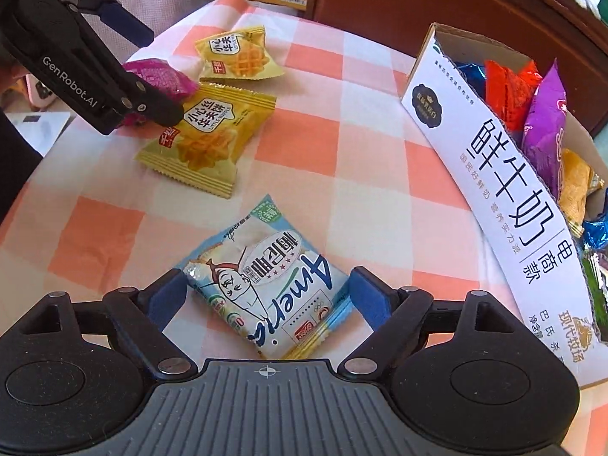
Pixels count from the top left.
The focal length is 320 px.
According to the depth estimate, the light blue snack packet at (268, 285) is 0.130 metres from the camera.
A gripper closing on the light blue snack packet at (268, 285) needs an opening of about 0.066 metres.
